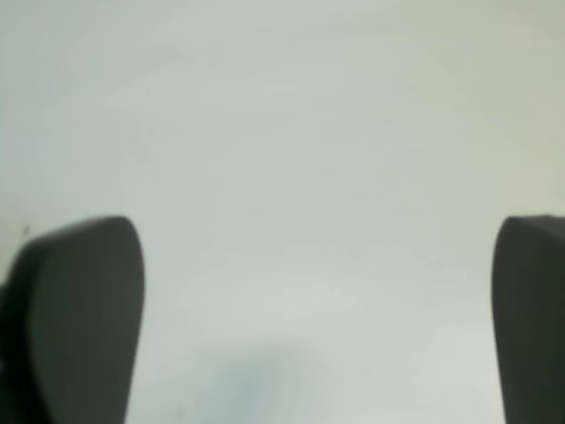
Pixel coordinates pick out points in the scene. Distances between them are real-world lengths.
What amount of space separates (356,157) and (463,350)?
0.07m

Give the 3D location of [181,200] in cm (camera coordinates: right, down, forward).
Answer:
(-3.5, -0.3, 23.1)

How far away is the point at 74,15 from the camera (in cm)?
26.6

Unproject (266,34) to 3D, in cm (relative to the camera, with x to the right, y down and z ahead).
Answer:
(-0.5, -6.4, 24.5)

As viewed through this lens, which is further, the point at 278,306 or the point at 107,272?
the point at 278,306

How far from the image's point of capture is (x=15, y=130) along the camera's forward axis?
0.26 metres

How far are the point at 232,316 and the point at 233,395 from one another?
0.086ft

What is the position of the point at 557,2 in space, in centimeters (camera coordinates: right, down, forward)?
(9.6, -7.2, 22.6)

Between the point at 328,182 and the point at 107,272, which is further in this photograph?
the point at 328,182

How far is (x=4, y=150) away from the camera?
25.3 cm

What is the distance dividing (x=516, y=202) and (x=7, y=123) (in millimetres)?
190

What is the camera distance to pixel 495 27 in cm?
22.7

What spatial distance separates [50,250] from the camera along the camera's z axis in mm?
85

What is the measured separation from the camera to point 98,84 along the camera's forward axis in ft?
0.83

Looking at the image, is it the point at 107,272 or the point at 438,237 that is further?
the point at 438,237

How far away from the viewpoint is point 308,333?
20.5 centimetres

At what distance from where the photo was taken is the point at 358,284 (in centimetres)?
20.7

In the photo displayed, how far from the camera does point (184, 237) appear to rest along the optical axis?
22.6cm

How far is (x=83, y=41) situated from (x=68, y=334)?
0.649 ft

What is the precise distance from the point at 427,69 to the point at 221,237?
9.3 centimetres

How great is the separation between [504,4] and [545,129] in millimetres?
50
